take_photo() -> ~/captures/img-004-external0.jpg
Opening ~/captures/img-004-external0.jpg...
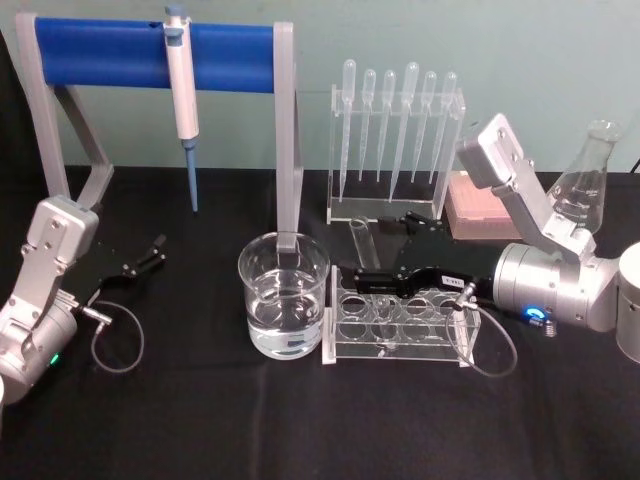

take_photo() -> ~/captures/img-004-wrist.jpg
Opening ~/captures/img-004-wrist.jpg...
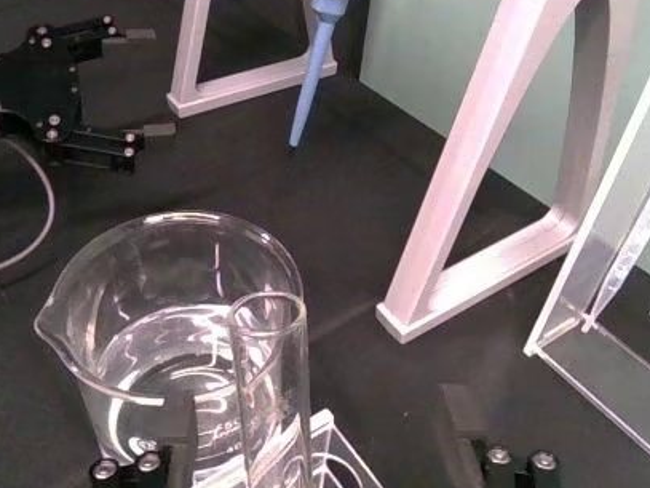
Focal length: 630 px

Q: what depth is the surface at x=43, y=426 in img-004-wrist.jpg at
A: Looks like 12.5in.
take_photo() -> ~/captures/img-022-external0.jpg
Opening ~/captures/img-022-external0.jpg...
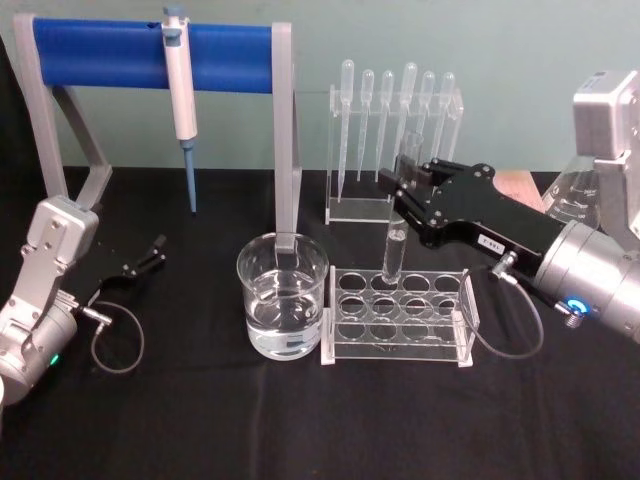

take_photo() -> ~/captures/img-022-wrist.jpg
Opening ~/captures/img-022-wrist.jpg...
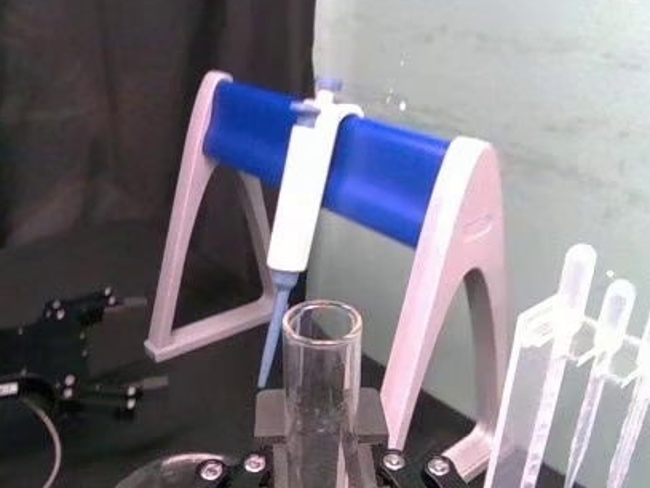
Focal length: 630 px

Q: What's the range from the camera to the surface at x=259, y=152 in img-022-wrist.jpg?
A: The camera is 19.9in from the surface at x=259, y=152 in img-022-wrist.jpg.
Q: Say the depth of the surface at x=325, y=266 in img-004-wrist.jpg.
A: It's roughly 16.4in from the lens.
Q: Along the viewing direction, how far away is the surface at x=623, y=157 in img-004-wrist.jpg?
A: Roughly 10.9in.
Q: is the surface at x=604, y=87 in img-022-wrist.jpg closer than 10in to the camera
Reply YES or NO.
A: NO
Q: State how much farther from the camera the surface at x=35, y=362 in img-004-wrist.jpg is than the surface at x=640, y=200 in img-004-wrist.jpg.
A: The surface at x=35, y=362 in img-004-wrist.jpg sits 1.8in further back.
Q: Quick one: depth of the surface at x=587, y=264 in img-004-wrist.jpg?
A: The camera is 12.8in from the surface at x=587, y=264 in img-004-wrist.jpg.
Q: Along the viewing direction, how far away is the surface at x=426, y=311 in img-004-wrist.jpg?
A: Roughly 14.6in.
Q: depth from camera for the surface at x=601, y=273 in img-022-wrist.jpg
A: It's 30.0in away.
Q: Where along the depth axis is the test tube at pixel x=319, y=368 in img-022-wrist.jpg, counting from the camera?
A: The test tube at pixel x=319, y=368 in img-022-wrist.jpg sits about 5.4in away.
